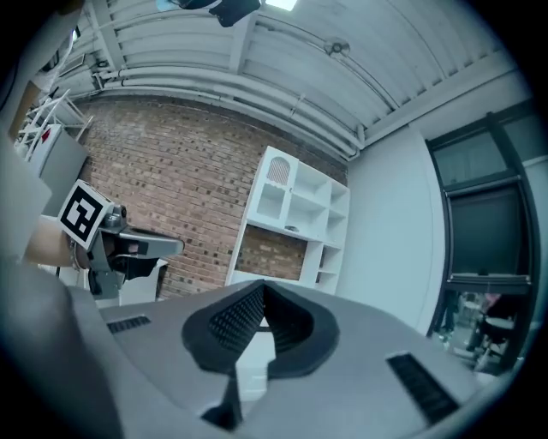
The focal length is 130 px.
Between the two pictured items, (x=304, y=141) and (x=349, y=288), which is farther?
(x=304, y=141)

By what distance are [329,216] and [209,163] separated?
4.328ft

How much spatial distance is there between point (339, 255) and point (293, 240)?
48.7 cm

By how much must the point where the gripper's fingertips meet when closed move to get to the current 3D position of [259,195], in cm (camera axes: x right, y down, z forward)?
(-6.2, -22.1, 81.3)

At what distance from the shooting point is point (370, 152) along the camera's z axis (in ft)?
4.363

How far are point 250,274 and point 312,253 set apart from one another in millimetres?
595

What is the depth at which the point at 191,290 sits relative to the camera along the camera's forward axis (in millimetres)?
957

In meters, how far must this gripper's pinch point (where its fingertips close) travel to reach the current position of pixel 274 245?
1.158

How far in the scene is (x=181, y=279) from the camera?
0.944 meters

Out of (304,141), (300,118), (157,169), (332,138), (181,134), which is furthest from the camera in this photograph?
(304,141)

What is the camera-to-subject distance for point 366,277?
1034 millimetres

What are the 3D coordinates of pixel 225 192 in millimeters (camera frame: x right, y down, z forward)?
(-403, -246, 1141)

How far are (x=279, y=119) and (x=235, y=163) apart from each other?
0.742 metres

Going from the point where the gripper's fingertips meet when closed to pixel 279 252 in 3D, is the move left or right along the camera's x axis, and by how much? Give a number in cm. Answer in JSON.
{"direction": "right", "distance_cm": 10.6}

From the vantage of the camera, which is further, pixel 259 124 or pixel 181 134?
pixel 259 124

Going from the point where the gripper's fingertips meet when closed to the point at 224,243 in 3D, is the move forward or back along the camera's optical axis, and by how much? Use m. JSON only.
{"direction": "forward", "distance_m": 0.989}

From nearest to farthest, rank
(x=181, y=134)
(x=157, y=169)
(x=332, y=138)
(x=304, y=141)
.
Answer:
(x=157, y=169)
(x=181, y=134)
(x=332, y=138)
(x=304, y=141)

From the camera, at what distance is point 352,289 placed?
3.696 ft

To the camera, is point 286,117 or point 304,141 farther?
point 304,141

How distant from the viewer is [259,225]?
3.396 ft

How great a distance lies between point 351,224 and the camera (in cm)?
140.1

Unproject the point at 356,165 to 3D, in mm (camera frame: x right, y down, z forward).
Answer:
(1215, -756, 1527)

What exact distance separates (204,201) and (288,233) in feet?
2.624

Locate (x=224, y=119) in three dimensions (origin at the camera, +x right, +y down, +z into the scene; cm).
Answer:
(-50.1, -111.9, 119.9)

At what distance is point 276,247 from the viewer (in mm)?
1248

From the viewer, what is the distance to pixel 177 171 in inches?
39.87

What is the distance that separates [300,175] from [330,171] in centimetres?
64.8
